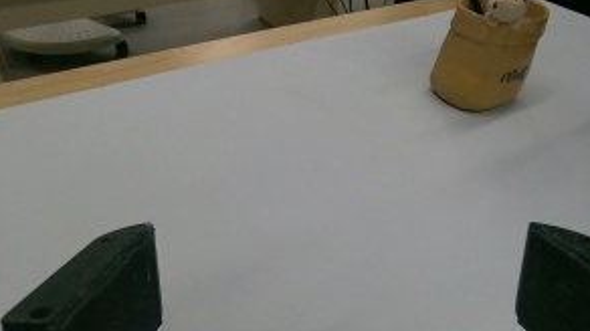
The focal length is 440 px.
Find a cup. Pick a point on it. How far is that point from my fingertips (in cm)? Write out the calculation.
Where the fingertips would meet: pixel (333, 244), depth ≈ 11.2 cm
Cup: pixel (481, 65), depth ≈ 35.6 cm
Forward = object depth - fingertip depth = 35.6 - 11.2 = 24.4 cm
Right of the fingertips ≈ 14.5 cm
Down from the fingertips ≈ -13.2 cm
Straight-line distance = √(forward² + right² + down²) = √(24.4² + 14.5² + (-13.2)²) = 31.3 cm
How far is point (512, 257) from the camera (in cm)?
26.3
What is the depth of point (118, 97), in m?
0.386
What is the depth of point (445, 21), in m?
0.545
